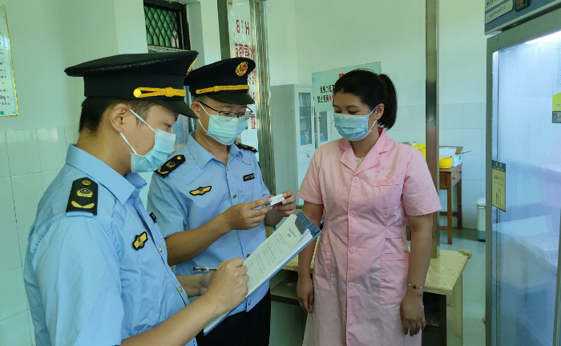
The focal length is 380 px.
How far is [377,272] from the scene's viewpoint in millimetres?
1506

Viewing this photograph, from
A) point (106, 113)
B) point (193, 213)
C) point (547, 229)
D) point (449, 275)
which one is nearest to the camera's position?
point (106, 113)

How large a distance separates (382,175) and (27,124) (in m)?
2.49

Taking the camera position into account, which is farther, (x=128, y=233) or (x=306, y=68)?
(x=306, y=68)

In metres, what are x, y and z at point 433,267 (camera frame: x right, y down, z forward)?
(0.75, 0.46, 1.86)

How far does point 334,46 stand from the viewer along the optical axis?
5027 mm

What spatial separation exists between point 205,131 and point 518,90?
3.77ft

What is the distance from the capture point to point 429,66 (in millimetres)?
1818

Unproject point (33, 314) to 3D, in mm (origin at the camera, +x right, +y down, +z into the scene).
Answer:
(-553, 316, 857)

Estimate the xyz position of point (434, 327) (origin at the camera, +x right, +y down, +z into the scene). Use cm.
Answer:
(74, 74, 183)

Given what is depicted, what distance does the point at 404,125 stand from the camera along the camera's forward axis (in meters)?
5.18

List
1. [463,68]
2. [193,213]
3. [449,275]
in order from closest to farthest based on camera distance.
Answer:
[193,213]
[449,275]
[463,68]

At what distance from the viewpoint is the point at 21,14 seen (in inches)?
104

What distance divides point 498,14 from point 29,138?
2.86 metres

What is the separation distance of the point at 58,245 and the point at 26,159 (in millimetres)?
2394

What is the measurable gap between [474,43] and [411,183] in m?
4.29

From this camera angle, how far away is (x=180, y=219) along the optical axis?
1.42m

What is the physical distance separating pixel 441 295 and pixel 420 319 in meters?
0.36

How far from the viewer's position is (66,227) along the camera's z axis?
0.73 meters

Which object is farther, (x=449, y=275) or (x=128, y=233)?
(x=449, y=275)

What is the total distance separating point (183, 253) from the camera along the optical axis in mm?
1367

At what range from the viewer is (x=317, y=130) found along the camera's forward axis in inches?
191
